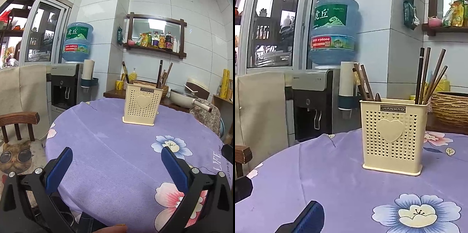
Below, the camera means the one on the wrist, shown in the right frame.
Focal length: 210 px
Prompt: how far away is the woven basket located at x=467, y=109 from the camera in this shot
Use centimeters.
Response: 79.0

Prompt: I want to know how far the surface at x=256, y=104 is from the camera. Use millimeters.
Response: 1072

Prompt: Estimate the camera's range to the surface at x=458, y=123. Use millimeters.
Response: 840

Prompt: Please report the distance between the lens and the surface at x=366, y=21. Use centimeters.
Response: 113.4

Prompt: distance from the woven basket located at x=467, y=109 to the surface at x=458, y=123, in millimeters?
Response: 84

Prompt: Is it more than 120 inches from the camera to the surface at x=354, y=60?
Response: Nope

